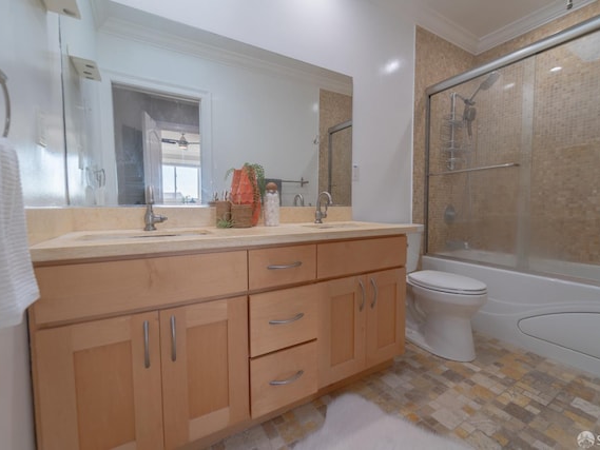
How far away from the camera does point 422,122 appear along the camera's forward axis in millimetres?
2266

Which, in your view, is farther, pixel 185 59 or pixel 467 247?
pixel 467 247

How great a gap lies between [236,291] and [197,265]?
169 millimetres

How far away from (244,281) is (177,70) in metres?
1.10

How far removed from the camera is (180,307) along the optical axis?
2.96 ft

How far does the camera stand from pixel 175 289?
889mm

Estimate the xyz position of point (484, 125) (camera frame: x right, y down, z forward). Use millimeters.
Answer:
(1549, -829, 2219)

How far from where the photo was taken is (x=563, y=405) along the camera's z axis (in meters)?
1.20

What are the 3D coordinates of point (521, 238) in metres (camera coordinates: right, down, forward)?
(1.69, 0.10, 2.01)

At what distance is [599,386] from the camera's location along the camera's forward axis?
1.32 metres

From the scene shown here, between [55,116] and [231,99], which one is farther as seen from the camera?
[231,99]

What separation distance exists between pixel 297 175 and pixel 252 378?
1.12 meters

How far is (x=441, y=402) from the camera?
1268mm

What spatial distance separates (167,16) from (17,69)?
29.5 inches

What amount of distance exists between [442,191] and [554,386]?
150 centimetres

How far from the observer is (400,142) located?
2130mm

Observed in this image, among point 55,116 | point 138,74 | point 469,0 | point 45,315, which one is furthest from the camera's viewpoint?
point 469,0

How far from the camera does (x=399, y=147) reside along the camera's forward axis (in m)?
2.13

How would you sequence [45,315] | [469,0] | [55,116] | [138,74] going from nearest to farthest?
1. [45,315]
2. [55,116]
3. [138,74]
4. [469,0]

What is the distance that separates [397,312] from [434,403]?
0.43 metres

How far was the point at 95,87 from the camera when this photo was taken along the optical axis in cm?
126

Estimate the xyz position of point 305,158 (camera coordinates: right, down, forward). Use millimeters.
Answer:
(38, -420, 1725)

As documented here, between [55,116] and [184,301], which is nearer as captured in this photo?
[184,301]
